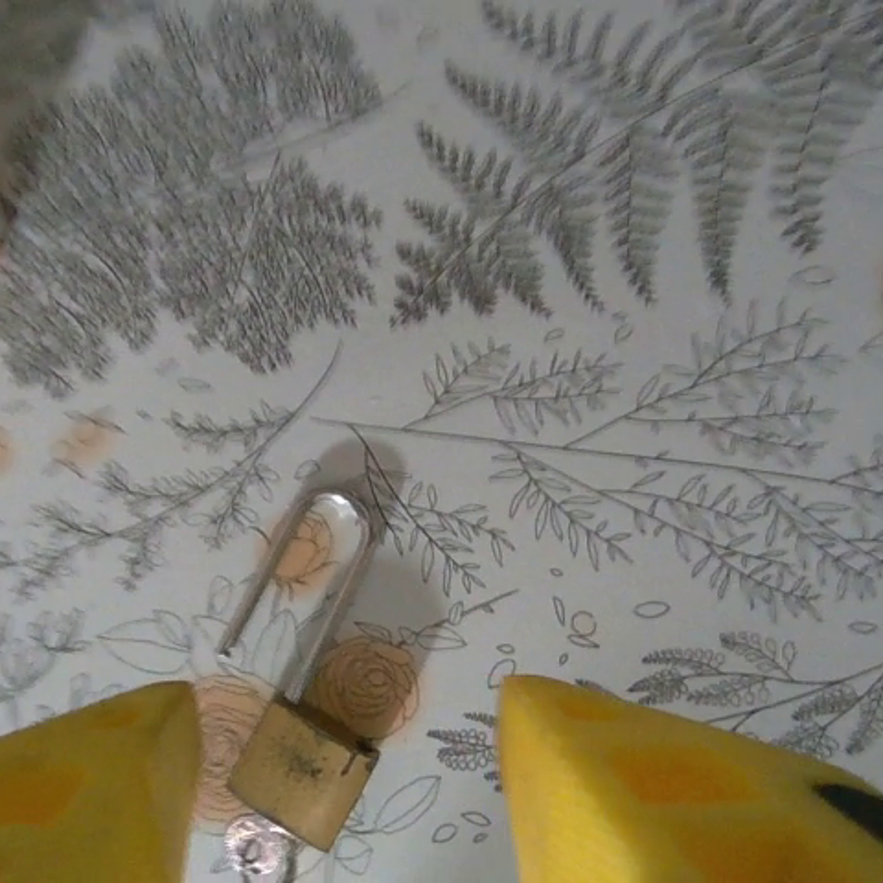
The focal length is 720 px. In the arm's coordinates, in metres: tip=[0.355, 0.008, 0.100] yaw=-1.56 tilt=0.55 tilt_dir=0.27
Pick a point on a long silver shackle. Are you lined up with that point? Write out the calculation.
Long silver shackle: pixel (355, 578)
Where the gripper would land: (399, 613)
Error right in the picture ~ -0.011 m
Error up in the picture ~ 0.009 m
Picture right, in the arm's axes = (cos(yaw), sin(yaw)) = (cos(-1.56), sin(-1.56)) = (0.011, -1.000)
Picture up, in the arm's axes = (-sin(yaw), cos(yaw)) = (1.000, 0.011)
Move = error right * picture right + error up * picture up = -0.011 * (0.011, -1.000) + 0.009 * (1.000, 0.011) = (0.009, 0.011) m
New position = tip + move = (0.355, 0.008) + (0.009, 0.011) = (0.364, 0.019) m
Distance to move = sqrt(0.009**2 + 0.011**2) = 0.014 m
Lined up (within 0.02 m)? 0.014 < 0.02, so yes
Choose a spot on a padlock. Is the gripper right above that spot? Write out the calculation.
Padlock: pixel (302, 762)
Where the gripper would land: (399, 613)
Error right in the picture ~ -0.023 m
Error up in the picture ~ -0.034 m
Picture right, in the arm's axes = (cos(yaw), sin(yaw)) = (cos(-1.56), sin(-1.56)) = (0.011, -1.000)
Picture up, in the arm's axes = (-sin(yaw), cos(yaw)) = (1.000, 0.011)
Move = error right * picture right + error up * picture up = -0.023 * (0.011, -1.000) + (-0.034) * (1.000, 0.011) = (-0.034, 0.023) m
New position = tip + move = (0.355, 0.008) + (-0.034, 0.023) = (0.321, 0.031) m
Distance to move = sqrt((-0.034)**2 + 0.023**2) = 0.041 m
Lined up (within 0.02 m)? 0.041 >= 0.02, so no
